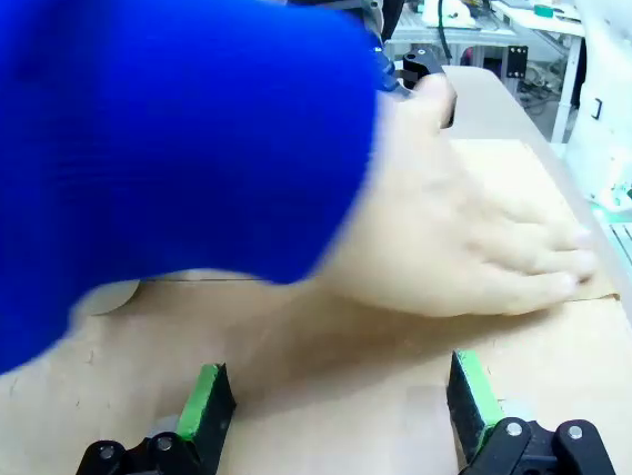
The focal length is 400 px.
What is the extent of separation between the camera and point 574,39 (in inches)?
50.79

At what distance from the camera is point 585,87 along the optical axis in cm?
50.3

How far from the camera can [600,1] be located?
1.307ft

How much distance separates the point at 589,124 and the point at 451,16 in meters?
1.089

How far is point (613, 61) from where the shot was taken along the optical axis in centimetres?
43.0

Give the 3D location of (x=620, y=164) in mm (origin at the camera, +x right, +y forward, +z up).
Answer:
(481, 502, 118)

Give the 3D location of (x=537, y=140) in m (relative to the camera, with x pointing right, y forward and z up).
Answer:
(0.286, 0.459, 0.126)

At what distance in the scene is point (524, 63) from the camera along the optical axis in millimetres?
1397

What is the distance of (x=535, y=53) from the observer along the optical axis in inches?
107.80

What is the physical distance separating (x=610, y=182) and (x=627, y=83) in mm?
165

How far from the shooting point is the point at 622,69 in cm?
42.7

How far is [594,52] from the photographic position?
17.87 inches

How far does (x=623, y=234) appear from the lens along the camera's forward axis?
50.7 centimetres

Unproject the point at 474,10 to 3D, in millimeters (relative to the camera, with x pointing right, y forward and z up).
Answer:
(727, 1544, 1035)
